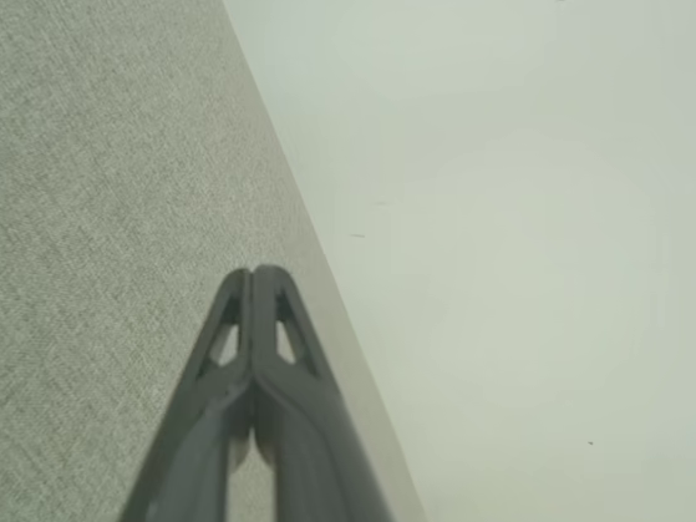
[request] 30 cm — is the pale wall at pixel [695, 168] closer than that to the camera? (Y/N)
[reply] N.
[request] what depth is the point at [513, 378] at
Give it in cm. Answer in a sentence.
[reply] From the lens, the point at [513, 378] is about 78.8 cm away.
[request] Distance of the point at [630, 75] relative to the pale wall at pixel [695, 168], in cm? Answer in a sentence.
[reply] The 3D distance between the pale wall at pixel [695, 168] and the point at [630, 75] comes to 12.2 cm.
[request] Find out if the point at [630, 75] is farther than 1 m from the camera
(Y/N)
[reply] N.
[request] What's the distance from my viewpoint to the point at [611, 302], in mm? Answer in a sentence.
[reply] The distance from the camera to the point at [611, 302] is 730 mm.
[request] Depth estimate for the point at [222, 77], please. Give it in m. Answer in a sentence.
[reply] Along the camera's viewing axis, the point at [222, 77] is 0.393 m out.
